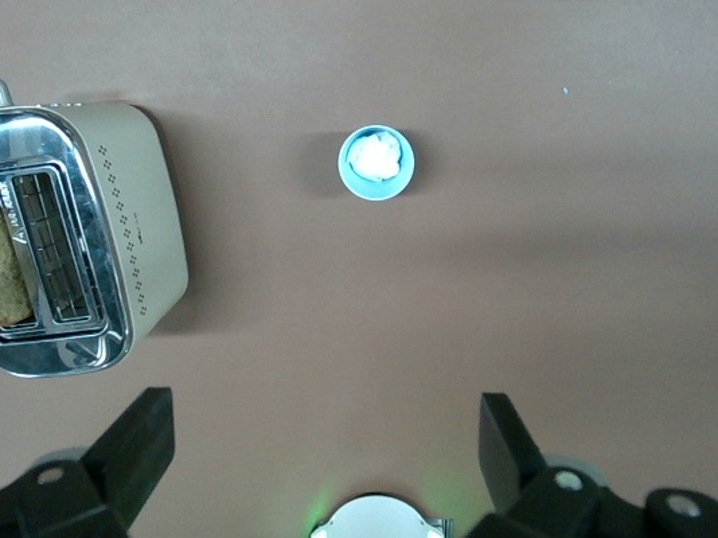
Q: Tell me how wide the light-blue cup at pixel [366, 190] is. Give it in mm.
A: 83 mm
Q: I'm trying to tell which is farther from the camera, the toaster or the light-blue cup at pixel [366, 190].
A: the light-blue cup
